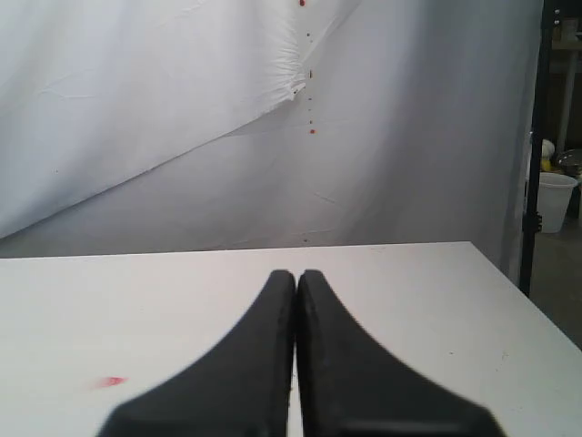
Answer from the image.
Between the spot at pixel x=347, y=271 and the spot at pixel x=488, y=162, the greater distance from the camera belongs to the spot at pixel x=488, y=162.
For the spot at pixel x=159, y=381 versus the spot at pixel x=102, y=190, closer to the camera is the spot at pixel x=159, y=381.
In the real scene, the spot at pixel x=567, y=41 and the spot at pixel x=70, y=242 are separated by 351.7 cm, point to point.
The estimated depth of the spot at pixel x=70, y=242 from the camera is 98.2 cm.
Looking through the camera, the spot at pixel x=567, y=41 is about 320.1 cm away.
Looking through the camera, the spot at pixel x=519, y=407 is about 39.5 cm away.
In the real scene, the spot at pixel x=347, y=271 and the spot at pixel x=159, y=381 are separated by 29.9 cm, point to point.
